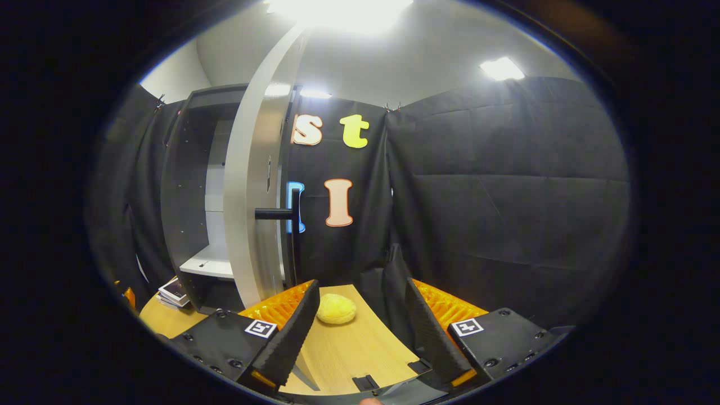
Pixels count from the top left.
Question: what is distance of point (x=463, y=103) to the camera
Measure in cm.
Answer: Around 63.3 centimeters

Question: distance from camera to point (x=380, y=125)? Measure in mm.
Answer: Around 1072 millimeters

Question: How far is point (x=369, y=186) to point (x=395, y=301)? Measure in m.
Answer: Around 0.781 meters

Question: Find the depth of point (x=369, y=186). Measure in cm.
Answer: Around 104.7 centimeters

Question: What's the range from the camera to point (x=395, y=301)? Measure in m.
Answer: Around 0.879 meters

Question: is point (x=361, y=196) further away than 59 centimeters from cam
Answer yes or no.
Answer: Yes

